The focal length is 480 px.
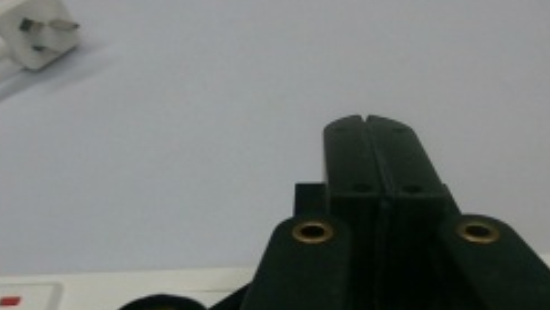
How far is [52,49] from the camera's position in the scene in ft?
0.932

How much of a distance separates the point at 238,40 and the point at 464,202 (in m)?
0.161

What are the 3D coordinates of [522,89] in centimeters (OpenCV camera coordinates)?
(12.1, -3.2, 22.5)

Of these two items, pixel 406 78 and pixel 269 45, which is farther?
pixel 269 45

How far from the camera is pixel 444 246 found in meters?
0.073

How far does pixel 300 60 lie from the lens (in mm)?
263

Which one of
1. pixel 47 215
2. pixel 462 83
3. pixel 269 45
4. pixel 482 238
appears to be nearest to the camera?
pixel 482 238

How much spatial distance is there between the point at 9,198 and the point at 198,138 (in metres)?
0.084

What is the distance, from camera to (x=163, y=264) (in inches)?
7.35

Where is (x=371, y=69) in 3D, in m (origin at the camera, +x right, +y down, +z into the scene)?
(0.051, -0.045, 0.250)

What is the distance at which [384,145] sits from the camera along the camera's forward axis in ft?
0.333

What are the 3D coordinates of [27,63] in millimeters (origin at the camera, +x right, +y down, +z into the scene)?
(-131, -49, 277)

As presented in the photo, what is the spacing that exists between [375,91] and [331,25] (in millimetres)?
65

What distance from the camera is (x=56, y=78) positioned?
0.921 ft

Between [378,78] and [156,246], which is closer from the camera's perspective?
[156,246]

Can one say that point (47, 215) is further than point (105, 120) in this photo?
No

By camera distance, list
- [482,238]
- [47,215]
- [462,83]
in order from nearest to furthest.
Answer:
[482,238] < [47,215] < [462,83]

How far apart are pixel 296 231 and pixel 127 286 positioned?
0.097 metres

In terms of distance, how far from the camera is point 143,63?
0.280 metres

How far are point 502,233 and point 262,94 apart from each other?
184mm

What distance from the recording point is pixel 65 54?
11.70 inches

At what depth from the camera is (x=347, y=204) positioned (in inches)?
3.31

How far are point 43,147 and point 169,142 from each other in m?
0.061
